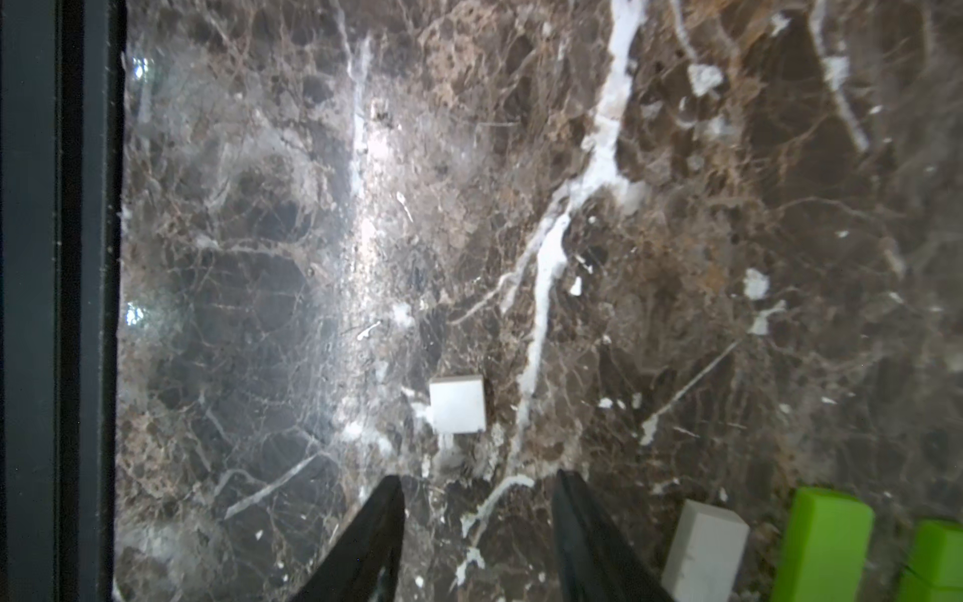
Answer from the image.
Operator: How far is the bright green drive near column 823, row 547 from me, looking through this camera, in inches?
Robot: Looks like 4.3 inches.
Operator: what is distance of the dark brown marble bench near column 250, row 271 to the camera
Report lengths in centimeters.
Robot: Depth: 11.9 centimeters.
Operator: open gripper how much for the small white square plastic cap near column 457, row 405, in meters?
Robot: Looks like 0.017 meters.
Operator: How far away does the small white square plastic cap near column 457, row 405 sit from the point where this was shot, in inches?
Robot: About 4.4 inches.
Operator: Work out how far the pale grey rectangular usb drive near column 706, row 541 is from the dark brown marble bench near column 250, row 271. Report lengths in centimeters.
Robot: Looks like 17.8 centimeters.
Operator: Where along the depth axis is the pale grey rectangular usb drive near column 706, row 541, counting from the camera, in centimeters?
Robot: Its depth is about 11.2 centimeters.
